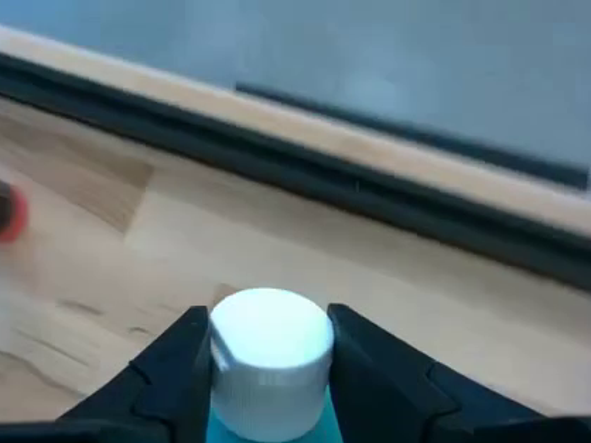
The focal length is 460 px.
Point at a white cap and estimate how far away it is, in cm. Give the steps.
Pixel: (272, 330)
Opposite edges: (272, 289), (272, 442)
Span in pixels = 442 − 289 = 153 px
Real span ≈ 3.2 cm
Depth = focal length × real span / span in pixels = 460 × 3.2 / 153 = 9.6 cm
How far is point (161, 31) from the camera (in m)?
1.119
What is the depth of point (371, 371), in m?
0.079
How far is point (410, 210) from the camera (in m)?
0.204
